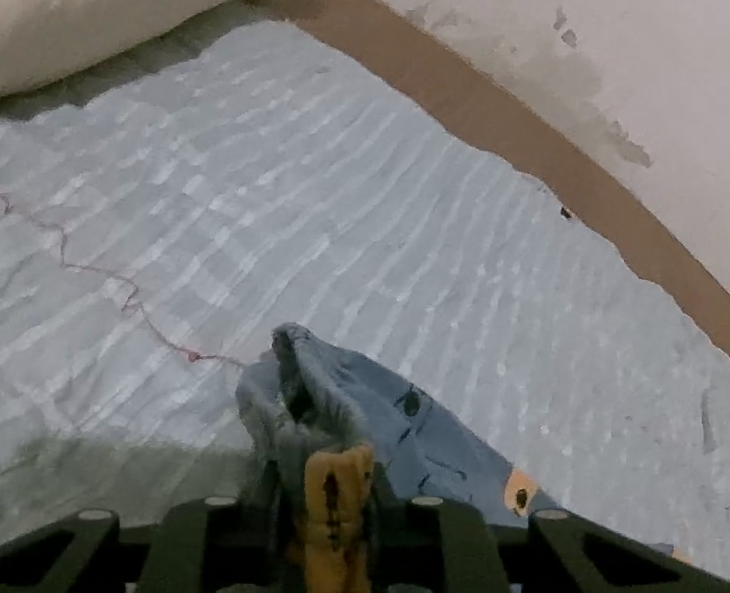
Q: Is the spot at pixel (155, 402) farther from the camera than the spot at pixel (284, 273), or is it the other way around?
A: the spot at pixel (284, 273)
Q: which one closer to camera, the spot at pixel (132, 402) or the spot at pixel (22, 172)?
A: the spot at pixel (132, 402)
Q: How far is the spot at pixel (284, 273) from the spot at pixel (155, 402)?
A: 113 millimeters
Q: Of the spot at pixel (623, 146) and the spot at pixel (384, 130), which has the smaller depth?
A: the spot at pixel (384, 130)
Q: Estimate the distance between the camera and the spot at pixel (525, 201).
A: 568 millimeters
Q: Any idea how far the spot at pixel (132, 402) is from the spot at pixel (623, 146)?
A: 1374 millimeters
